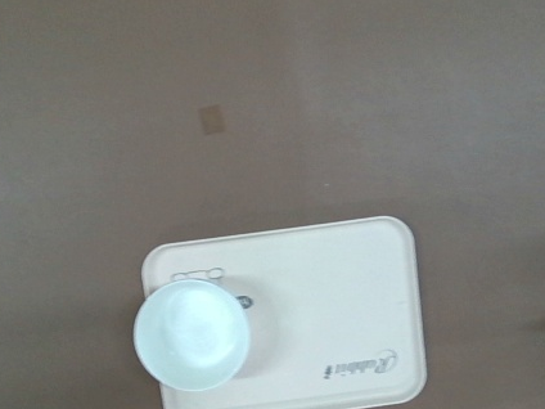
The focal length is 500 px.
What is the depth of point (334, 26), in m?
0.539
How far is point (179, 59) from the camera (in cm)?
54.1
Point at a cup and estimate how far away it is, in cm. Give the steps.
Position in the image: (193, 336)
Opposite edges: (134, 335), (250, 335)
Apparent size = 250 - 134 = 116 px
Actual size ≈ 12.1 cm
Depth = focal length * actual size / apparent size = 500 * 12.1 / 116 = 52.2 cm
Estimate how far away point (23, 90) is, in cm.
54.2
